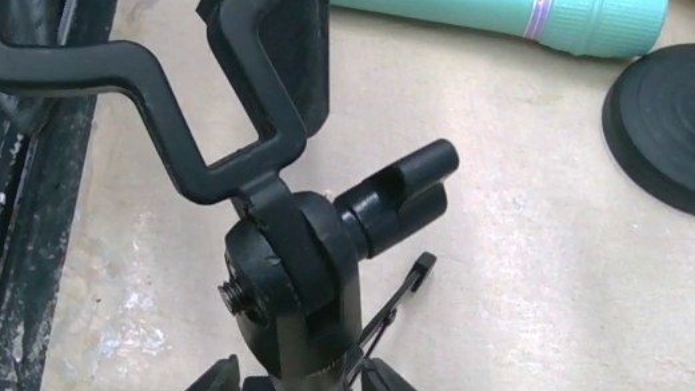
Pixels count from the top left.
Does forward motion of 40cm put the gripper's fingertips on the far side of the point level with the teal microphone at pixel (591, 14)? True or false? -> true
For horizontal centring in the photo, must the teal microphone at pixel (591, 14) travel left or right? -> left
